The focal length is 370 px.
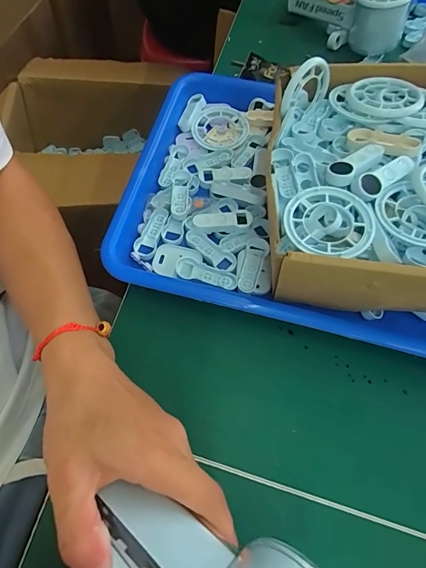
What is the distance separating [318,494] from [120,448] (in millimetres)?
138

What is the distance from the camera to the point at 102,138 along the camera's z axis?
0.818 metres

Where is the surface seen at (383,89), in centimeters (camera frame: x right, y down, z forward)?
(13.9, -16.1, 30.5)

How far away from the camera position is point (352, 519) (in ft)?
0.837

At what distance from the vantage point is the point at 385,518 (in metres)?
0.257

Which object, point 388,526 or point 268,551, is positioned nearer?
point 268,551

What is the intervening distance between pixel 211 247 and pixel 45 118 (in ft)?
2.111

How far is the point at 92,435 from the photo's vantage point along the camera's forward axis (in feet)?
0.651

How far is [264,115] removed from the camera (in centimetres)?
37.2

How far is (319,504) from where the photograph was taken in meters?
0.257

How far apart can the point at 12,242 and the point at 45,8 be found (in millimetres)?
1181

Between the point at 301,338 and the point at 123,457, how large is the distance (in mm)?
159

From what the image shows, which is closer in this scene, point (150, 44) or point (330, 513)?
point (330, 513)

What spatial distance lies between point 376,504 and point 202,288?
0.571ft

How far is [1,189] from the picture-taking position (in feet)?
0.898

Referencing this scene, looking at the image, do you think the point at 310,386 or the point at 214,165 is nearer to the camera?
the point at 310,386

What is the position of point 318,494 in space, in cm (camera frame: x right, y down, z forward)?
(6.5, 13.1, 25.9)

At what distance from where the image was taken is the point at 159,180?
0.341m

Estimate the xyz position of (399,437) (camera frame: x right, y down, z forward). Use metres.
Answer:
(0.125, 0.102, 0.279)

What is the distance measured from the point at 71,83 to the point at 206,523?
79.2 cm

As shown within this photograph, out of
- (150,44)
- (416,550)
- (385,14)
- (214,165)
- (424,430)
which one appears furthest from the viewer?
(150,44)

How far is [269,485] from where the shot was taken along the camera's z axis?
25.9cm

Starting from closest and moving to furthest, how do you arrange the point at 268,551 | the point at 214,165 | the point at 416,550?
the point at 268,551 → the point at 416,550 → the point at 214,165
